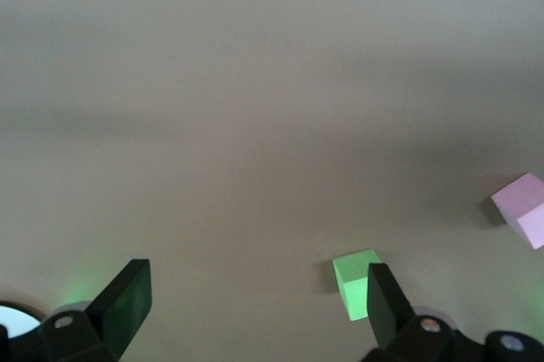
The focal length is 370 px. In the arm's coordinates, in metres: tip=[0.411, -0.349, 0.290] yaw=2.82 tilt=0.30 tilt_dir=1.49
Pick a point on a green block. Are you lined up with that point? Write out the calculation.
Green block: pixel (351, 268)
Where the gripper would land: (255, 102)
Offset right in the image: about 0.121 m
Offset up in the image: about -0.233 m
Image right, in the arm's axes = (cos(yaw), sin(yaw)) = (cos(2.82), sin(2.82)) = (-0.949, 0.316)
Image up, in the arm's axes = (-sin(yaw), cos(yaw)) = (-0.316, -0.949)
Move = offset right * image right + offset up * image up = 0.121 * (-0.949, 0.316) + (-0.233) * (-0.316, -0.949) = (-0.041, 0.259) m
New position = tip + move = (0.411, -0.349) + (-0.041, 0.259) = (0.370, -0.090) m
Distance to move = sqrt((-0.041)^2 + 0.259^2) = 0.262 m
Lined up (within 0.02 m)? 0.262 >= 0.02, so no
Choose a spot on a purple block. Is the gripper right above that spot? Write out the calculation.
Purple block: pixel (533, 208)
Where the gripper would land: (255, 102)
Offset right in the image: about 0.343 m
Offset up in the image: about -0.135 m
Image right, in the arm's axes = (cos(yaw), sin(yaw)) = (cos(2.82), sin(2.82)) = (-0.949, 0.316)
Image up, in the arm's axes = (-sin(yaw), cos(yaw)) = (-0.316, -0.949)
Move = offset right * image right + offset up * image up = 0.343 * (-0.949, 0.316) + (-0.135) * (-0.316, -0.949) = (-0.283, 0.237) m
New position = tip + move = (0.411, -0.349) + (-0.283, 0.237) = (0.128, -0.112) m
Distance to move = sqrt((-0.283)^2 + 0.237^2) = 0.369 m
Lined up (within 0.02 m)? 0.369 >= 0.02, so no
